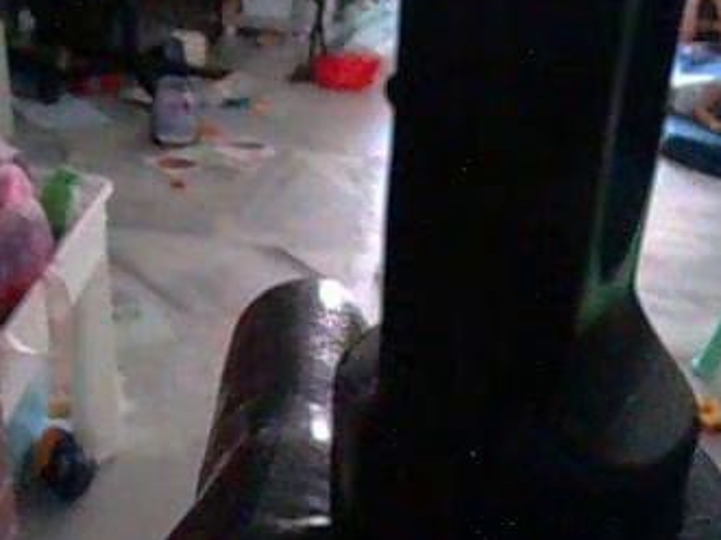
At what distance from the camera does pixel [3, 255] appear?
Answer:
It's about 82.6 cm away.
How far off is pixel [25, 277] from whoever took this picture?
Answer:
About 85.7 cm.
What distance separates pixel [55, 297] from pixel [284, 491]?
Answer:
89.8 cm or so.
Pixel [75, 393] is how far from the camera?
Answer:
I'd say 119.7 cm.
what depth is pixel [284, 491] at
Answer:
That's 6.6 cm.
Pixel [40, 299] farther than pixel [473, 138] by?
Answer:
Pixel [40, 299] is farther by 81.4 cm.
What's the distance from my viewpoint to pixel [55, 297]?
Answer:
The camera is 91.1 cm from pixel [55, 297].
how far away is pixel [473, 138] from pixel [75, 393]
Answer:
About 121.5 cm apart.
